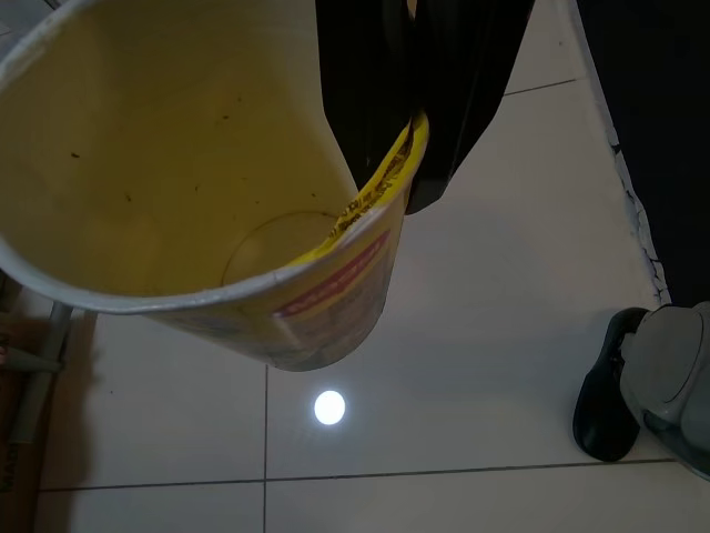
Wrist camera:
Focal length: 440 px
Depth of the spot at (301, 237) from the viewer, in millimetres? 153
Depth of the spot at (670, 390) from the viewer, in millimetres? 296
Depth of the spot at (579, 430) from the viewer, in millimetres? 504
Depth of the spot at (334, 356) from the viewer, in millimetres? 128
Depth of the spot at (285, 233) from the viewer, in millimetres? 155
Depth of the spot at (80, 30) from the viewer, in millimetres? 79
